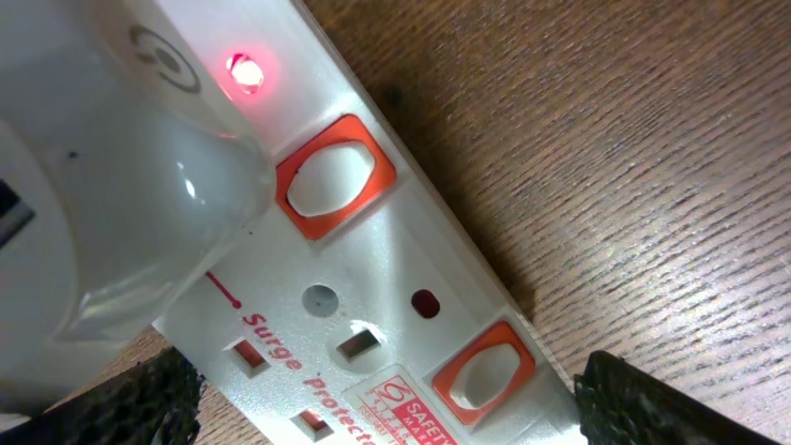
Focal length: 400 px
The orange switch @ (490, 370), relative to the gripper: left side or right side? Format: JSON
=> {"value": "right"}
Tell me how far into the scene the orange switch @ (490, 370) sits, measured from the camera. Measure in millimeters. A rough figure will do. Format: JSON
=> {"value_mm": 87}
